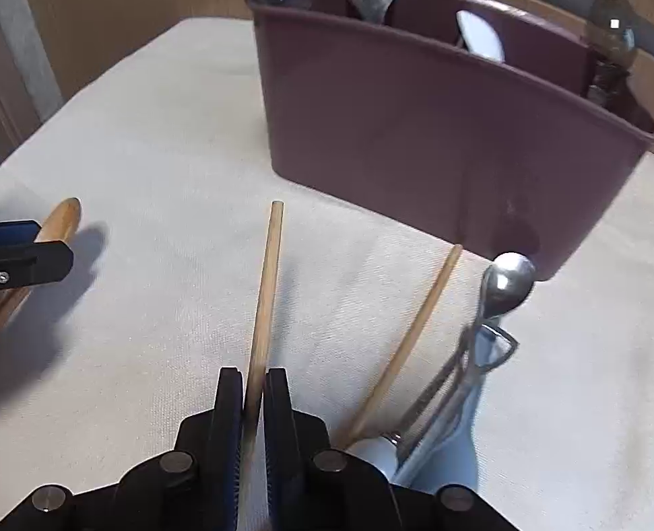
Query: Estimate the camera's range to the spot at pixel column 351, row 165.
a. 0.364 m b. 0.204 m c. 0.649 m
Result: b
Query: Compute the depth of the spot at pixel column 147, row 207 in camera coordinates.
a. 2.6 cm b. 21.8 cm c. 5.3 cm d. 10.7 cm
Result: b
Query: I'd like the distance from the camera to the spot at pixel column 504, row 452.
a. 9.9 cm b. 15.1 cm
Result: b
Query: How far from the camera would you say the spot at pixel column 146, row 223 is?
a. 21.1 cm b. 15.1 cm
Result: a
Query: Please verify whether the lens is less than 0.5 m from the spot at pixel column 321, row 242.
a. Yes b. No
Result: a
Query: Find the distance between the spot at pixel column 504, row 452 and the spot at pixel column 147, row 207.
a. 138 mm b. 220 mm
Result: b
